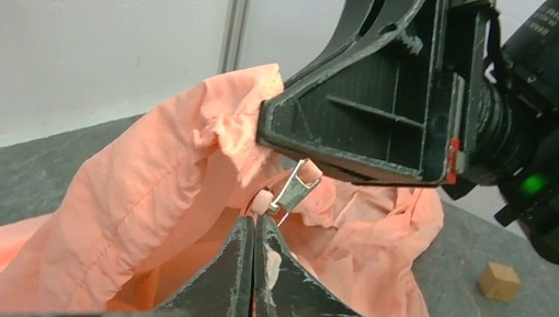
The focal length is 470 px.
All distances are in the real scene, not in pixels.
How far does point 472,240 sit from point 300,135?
534 millimetres

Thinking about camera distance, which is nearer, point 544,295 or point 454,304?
point 454,304

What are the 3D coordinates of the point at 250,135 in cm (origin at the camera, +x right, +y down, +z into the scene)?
(-1.1, -0.8, 16.8)

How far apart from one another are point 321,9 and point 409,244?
1.451ft

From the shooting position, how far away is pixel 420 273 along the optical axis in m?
0.547

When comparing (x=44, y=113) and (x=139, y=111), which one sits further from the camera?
(x=139, y=111)

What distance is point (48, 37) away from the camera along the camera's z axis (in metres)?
0.621

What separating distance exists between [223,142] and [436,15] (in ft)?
0.404

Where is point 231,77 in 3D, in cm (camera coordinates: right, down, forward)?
(-1.8, -3.0, 17.5)

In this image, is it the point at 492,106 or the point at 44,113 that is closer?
the point at 492,106

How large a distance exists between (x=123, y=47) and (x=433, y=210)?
0.518m

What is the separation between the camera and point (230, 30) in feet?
2.970

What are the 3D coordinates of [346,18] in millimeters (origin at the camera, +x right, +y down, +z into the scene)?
(34, -70, 241)

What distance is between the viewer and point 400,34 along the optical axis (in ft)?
0.681

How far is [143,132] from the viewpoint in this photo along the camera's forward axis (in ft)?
0.597

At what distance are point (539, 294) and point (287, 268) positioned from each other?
56.6cm

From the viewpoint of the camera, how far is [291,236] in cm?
54.0

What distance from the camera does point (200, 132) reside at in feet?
0.541

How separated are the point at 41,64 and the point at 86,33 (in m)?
0.079

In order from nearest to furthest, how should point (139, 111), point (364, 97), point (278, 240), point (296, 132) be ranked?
point (278, 240) → point (296, 132) → point (364, 97) → point (139, 111)

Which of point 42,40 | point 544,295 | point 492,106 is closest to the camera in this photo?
point 492,106

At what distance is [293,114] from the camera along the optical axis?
17.7 cm

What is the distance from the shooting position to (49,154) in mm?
607
